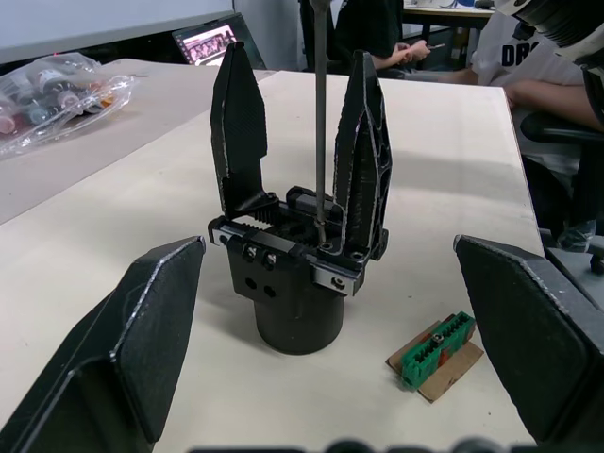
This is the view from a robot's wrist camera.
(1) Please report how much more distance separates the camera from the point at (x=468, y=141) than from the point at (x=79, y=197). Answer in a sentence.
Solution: The camera's distance to the point at (x=468, y=141) is greater than its distance to the point at (x=79, y=197) by 0.083 meters.
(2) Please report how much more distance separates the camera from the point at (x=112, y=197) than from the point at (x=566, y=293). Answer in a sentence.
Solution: The camera's distance to the point at (x=112, y=197) is greater than its distance to the point at (x=566, y=293) by 0.257 meters.
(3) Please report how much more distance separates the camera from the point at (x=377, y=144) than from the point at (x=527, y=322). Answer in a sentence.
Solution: The camera's distance to the point at (x=377, y=144) is greater than its distance to the point at (x=527, y=322) by 0.057 meters.
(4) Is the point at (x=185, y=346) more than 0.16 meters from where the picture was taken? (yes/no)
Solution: no
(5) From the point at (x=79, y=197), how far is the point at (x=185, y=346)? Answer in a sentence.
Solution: Between the point at (x=79, y=197) and the point at (x=185, y=346), the distance is 0.298 meters.
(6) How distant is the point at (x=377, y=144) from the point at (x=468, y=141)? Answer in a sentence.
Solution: The distance separating the point at (x=468, y=141) and the point at (x=377, y=144) is roughly 0.329 meters.
